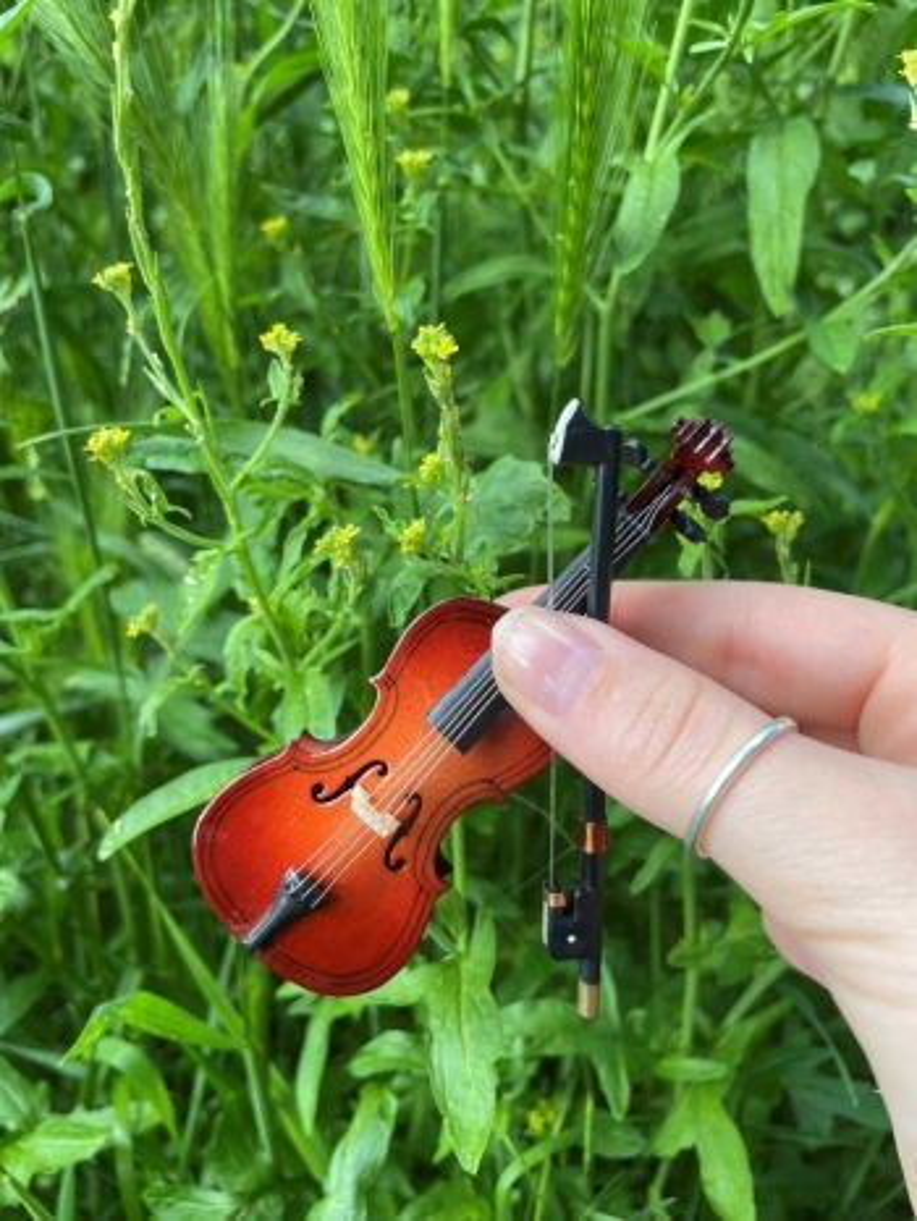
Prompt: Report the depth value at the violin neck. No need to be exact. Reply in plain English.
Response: The camera is separated from the violin neck by 244 mm.

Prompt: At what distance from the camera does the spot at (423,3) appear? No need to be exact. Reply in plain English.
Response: From where the picture was taken, the spot at (423,3) is about 296 mm away.

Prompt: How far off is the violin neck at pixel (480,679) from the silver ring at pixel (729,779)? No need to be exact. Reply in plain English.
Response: The actual distance between the silver ring at pixel (729,779) and the violin neck at pixel (480,679) is close to 35 mm.

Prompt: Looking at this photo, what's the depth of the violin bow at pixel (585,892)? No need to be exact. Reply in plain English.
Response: The depth of the violin bow at pixel (585,892) is 244 mm.

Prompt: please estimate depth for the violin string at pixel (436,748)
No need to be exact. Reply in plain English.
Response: The picture puts the violin string at pixel (436,748) at a depth of 246 mm.

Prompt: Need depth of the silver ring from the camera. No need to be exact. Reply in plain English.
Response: The silver ring has a depth from the camera of 230 mm.

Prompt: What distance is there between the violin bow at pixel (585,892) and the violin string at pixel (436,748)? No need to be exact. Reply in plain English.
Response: The actual distance between the violin bow at pixel (585,892) and the violin string at pixel (436,748) is close to 27 mm.

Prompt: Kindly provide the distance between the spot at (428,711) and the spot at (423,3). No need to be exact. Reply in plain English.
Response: From the spot at (428,711) to the spot at (423,3) it is 120 mm.

